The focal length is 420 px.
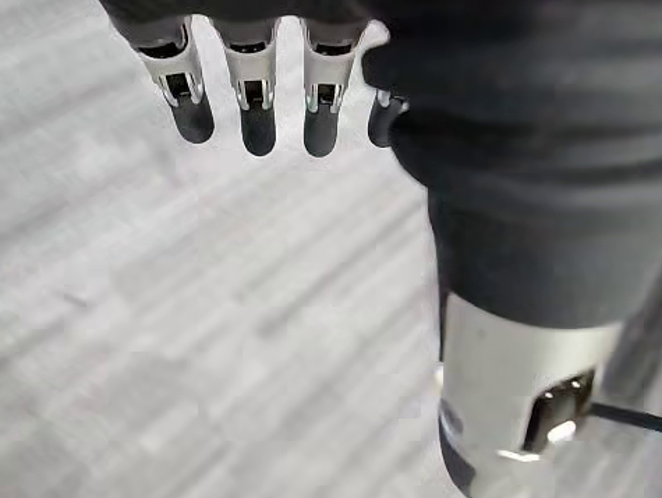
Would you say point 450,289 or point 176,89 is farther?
point 176,89

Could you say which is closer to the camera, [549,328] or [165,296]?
[549,328]

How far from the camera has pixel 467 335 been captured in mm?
78

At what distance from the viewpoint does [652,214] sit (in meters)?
0.057

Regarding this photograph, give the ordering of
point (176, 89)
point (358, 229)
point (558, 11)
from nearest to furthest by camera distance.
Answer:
point (558, 11), point (176, 89), point (358, 229)

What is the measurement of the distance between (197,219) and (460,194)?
55.0 centimetres

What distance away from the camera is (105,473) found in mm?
503

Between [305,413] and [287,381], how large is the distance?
2.44 inches

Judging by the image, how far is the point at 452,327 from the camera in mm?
81

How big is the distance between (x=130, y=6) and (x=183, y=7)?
0.011 m

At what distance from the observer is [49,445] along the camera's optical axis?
47.2 centimetres

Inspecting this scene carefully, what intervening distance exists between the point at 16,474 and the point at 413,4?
2.020 ft

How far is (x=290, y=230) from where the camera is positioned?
25.21 inches

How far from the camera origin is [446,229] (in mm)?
71

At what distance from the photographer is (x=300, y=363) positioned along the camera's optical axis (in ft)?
2.105

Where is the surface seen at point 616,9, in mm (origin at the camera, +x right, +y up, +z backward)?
(29, 24, -46)

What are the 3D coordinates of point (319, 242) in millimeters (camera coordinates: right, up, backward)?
(-18, 11, -663)

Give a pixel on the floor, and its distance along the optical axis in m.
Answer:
[52,325], 0.477 m
